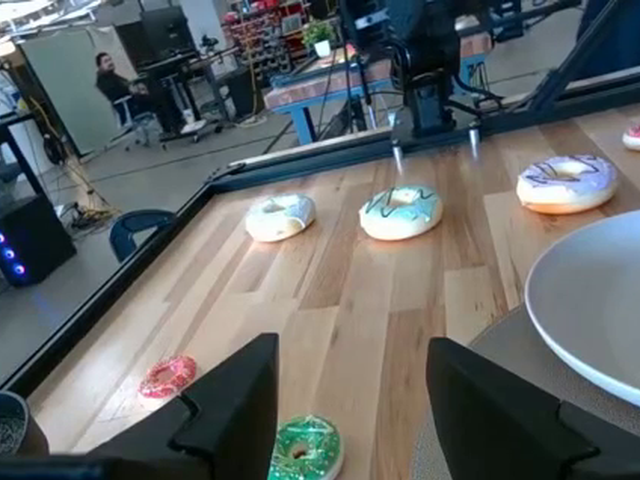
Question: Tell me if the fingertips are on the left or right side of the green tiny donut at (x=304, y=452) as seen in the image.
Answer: Right.

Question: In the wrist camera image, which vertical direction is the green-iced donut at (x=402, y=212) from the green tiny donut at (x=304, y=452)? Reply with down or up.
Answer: Up.

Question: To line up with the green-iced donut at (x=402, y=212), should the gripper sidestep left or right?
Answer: Right.

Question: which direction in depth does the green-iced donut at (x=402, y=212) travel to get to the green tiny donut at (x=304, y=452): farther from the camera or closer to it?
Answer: Closer.

